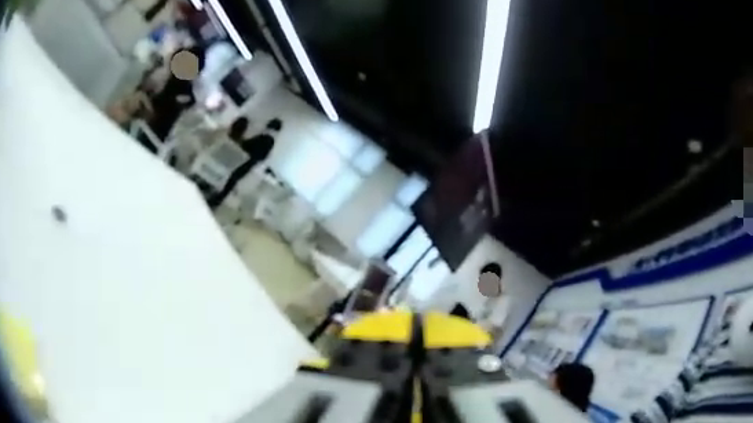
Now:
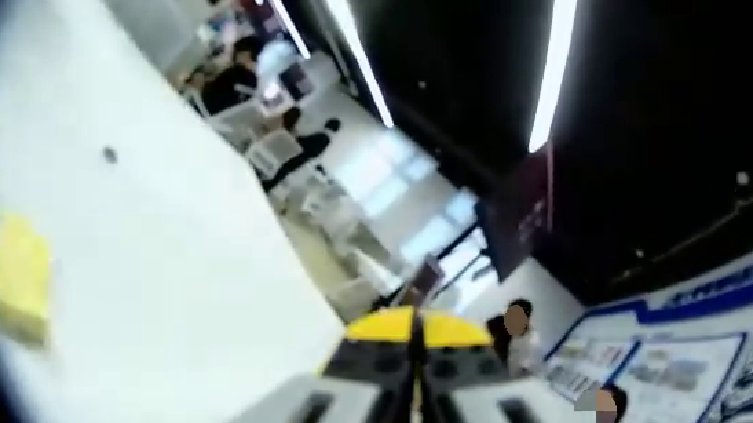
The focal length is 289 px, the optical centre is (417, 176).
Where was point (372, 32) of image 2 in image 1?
[309, 29]
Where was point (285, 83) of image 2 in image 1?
[226, 89]
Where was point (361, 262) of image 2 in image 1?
[318, 263]
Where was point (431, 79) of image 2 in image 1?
[370, 70]
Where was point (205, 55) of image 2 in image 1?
[145, 72]
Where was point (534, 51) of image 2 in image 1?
[472, 34]
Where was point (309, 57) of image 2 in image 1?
[250, 57]
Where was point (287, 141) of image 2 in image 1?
[233, 150]
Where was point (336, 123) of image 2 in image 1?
[278, 122]
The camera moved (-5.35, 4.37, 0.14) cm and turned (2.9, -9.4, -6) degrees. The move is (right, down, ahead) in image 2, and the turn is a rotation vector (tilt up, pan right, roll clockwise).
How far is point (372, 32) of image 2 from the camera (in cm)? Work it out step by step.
Same point in image 1: (309, 29)
Lens distortion: too large to triangulate
Estimated depth: about 363.2 cm
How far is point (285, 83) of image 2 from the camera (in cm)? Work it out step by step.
Same point in image 1: (226, 89)
Lens distortion: too large to triangulate
Estimated depth: about 300.9 cm
